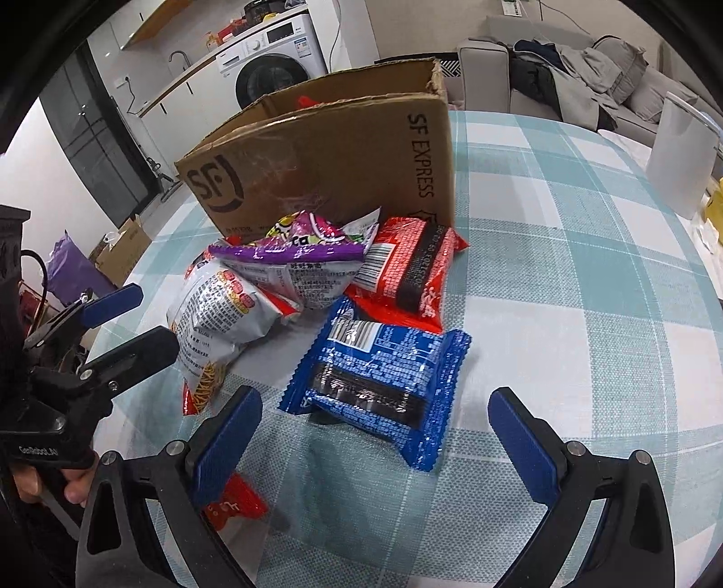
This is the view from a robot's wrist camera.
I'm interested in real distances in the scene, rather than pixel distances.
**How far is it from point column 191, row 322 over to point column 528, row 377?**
approx. 18.8 centimeters

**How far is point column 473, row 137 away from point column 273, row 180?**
approx. 26.4 centimeters

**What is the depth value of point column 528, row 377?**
approx. 12.9 centimeters

